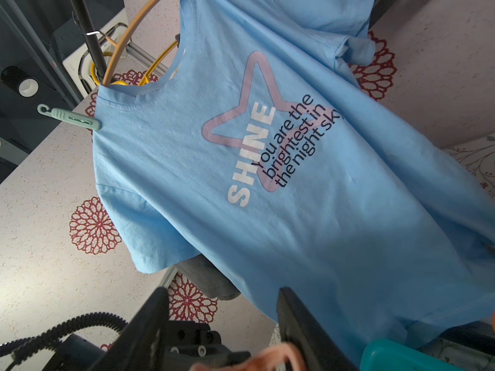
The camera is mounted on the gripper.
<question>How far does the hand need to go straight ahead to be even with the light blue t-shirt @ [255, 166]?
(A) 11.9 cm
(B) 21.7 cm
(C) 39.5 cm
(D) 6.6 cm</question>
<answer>(B)</answer>
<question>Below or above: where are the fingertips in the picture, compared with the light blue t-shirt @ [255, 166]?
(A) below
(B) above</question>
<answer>(A)</answer>
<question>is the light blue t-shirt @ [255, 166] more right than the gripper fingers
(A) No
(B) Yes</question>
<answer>(B)</answer>
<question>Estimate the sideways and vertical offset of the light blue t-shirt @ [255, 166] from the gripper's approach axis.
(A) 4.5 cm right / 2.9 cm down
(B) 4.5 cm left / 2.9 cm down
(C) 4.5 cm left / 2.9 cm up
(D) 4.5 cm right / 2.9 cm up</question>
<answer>(A)</answer>
